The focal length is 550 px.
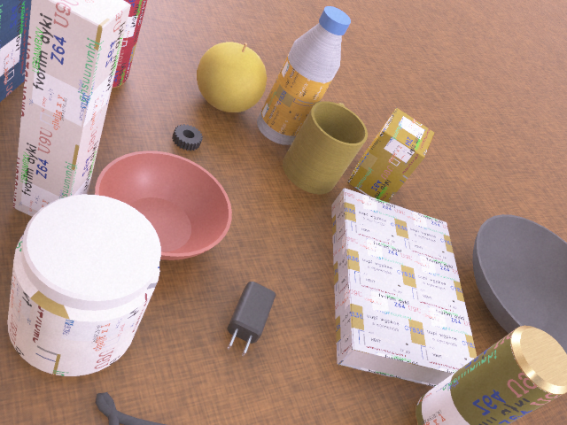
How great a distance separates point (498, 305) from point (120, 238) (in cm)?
37.8

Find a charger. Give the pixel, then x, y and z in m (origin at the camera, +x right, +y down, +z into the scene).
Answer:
(251, 313), at (-0.026, 0.083, 0.449)

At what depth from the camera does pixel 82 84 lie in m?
0.351

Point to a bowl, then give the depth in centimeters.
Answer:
[170,199], 51.3 centimeters

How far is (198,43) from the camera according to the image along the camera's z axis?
70.5cm

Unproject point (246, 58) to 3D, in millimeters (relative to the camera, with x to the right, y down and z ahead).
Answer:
(-40, -166, 593)

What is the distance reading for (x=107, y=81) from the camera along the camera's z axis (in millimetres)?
377

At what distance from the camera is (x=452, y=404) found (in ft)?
1.408

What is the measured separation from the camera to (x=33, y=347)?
35.6 cm

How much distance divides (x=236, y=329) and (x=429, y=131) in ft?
1.090

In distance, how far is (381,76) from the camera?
848mm

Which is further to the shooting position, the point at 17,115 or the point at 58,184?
the point at 17,115

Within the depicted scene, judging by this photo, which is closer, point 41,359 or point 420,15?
point 41,359

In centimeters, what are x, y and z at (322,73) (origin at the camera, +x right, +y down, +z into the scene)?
(4.0, -14.5, 56.9)

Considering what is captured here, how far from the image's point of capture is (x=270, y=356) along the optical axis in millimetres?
455

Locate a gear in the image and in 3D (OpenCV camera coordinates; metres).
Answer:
[183,135], at (-0.102, -0.079, 0.569)

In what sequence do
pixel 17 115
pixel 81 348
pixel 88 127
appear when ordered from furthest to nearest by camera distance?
pixel 17 115 > pixel 88 127 > pixel 81 348

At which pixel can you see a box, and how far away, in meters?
[66,96], 0.361 meters

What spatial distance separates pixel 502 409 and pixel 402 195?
0.322 metres

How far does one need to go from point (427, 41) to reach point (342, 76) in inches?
11.97

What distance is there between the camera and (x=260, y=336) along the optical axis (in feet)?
1.462
